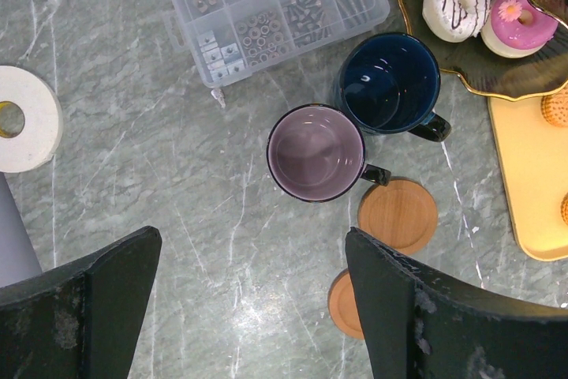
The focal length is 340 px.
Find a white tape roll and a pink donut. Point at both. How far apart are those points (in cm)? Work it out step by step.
White tape roll: pixel (13, 153), depth ~ 39.3 cm
Pink donut: pixel (524, 37), depth ~ 33.7 cm
Offset in the image plane ~ 56.4 cm
Depth offset = 39.3 - 33.7 = 5.6 cm
Distance = sqrt(offset in the image plane**2 + depth offset**2) = sqrt(56.4**2 + 5.6**2) = 56.7 cm
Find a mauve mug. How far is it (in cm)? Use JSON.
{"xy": [317, 166], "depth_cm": 38.6}
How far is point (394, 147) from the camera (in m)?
0.389
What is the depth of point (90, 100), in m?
0.394
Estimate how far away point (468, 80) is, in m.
0.347
